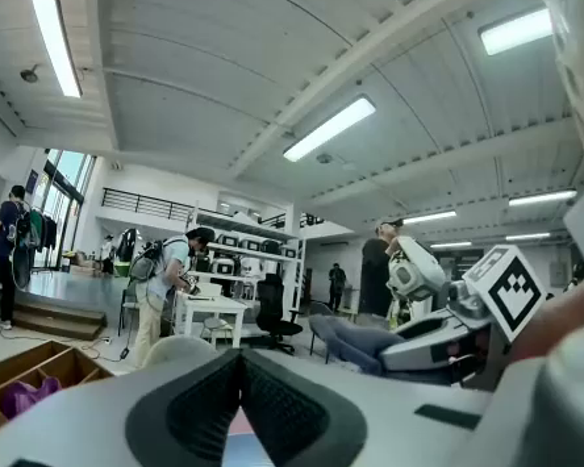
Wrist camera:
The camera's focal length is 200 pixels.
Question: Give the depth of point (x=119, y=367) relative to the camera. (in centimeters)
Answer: About 116 cm from the camera.

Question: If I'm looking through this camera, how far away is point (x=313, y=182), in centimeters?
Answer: Depth: 383 cm.

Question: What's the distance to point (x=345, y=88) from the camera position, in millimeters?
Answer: It's roughly 1827 mm from the lens.

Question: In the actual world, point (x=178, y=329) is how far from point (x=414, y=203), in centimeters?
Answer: Close to 505 cm.

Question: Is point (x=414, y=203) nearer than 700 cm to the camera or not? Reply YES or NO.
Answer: YES

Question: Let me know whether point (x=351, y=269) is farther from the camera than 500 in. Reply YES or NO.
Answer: NO

